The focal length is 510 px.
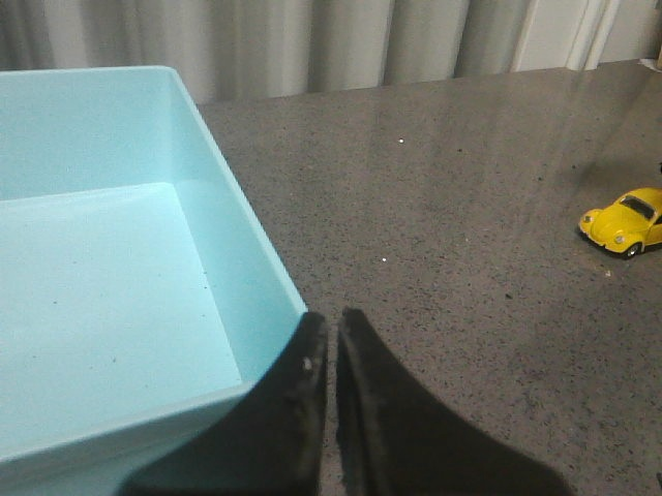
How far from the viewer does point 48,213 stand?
380mm

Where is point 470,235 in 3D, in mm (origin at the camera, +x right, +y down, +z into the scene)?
(119, 7, 440)

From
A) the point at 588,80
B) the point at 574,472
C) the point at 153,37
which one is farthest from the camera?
the point at 588,80

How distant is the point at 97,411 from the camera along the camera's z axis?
0.845 ft

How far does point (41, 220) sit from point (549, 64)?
0.779m

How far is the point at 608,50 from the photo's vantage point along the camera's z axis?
0.886 meters

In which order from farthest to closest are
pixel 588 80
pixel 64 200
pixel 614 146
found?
1. pixel 588 80
2. pixel 614 146
3. pixel 64 200

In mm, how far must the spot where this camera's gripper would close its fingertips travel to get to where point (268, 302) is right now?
107

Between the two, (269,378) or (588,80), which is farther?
(588,80)

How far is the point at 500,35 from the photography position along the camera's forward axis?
2.597 feet

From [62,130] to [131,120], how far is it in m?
0.047

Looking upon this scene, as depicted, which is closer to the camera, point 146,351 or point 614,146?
point 146,351

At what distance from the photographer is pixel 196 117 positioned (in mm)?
316

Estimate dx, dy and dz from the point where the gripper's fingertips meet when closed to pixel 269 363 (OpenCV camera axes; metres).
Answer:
(-0.027, 0.028, 0.113)

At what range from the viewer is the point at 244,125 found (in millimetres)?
575

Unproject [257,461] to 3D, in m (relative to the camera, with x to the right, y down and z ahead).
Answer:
(-0.008, 0.025, 0.054)

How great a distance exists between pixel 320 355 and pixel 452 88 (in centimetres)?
74.1

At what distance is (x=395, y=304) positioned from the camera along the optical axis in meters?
0.355

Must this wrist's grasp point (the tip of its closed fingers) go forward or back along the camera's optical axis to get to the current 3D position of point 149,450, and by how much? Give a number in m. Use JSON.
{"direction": "forward", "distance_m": 0.039}

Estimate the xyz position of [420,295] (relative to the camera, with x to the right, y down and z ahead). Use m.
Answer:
(0.064, 0.049, 0.366)

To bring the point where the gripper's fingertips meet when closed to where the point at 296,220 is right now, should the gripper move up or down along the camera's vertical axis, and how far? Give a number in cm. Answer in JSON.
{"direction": "up", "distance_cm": 3.9}

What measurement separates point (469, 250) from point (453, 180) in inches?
4.83

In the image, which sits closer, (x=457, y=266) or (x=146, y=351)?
(x=146, y=351)

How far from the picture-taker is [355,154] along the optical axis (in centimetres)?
54.5

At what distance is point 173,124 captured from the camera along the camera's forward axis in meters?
0.384

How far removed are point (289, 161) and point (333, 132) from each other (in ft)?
0.316

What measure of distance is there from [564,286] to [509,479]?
377mm
